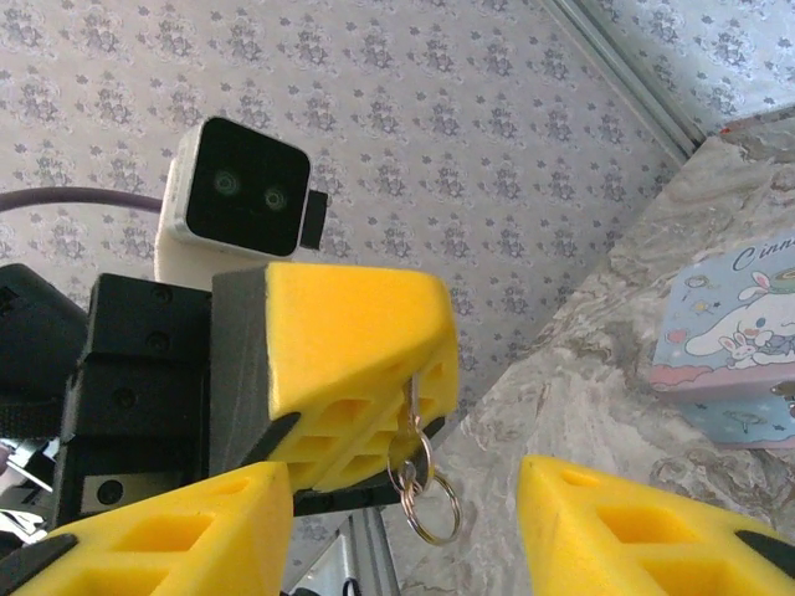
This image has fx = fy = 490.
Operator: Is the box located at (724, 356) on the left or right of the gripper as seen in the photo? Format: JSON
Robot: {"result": "right"}
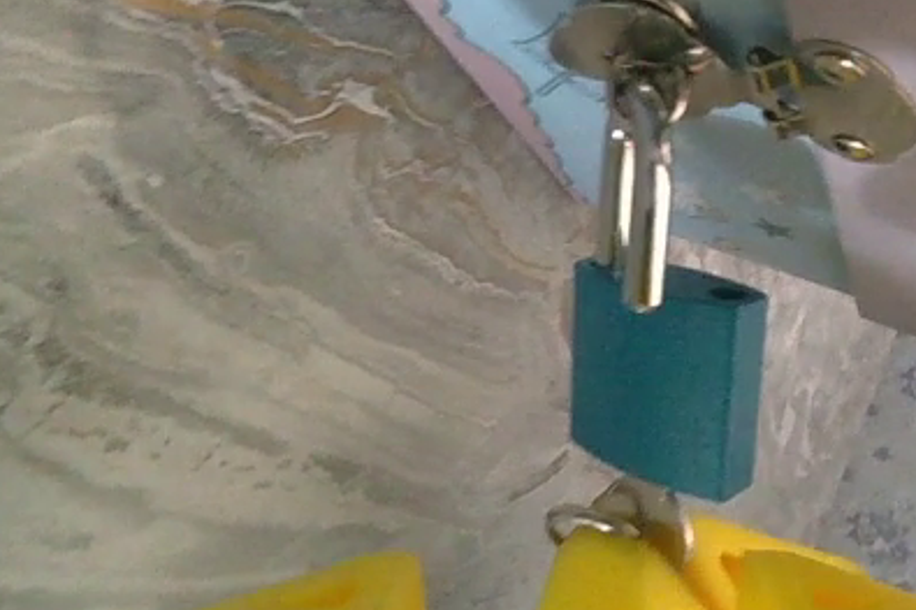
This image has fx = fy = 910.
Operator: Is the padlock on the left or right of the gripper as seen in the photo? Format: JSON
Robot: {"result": "right"}
